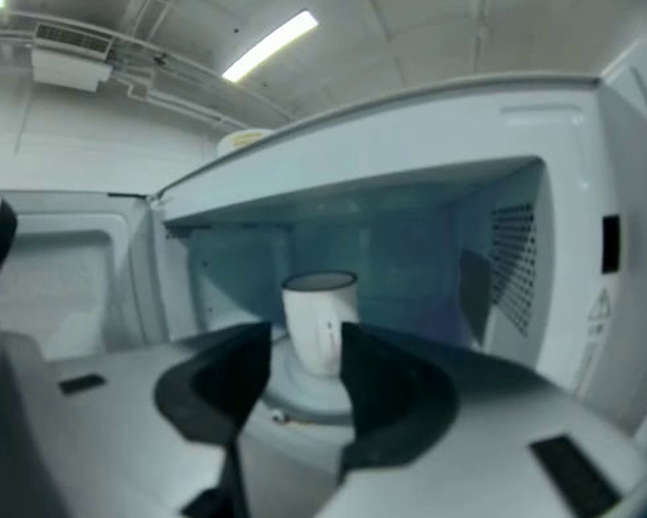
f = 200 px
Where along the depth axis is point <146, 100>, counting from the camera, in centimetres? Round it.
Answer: 146 cm.
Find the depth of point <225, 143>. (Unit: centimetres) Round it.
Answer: 17 cm.
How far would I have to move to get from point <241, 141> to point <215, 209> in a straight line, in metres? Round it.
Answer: 0.09 m.
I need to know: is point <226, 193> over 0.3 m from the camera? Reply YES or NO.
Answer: NO.
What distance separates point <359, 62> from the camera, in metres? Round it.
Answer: 2.42 m.
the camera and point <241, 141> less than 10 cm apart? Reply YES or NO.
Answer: NO.
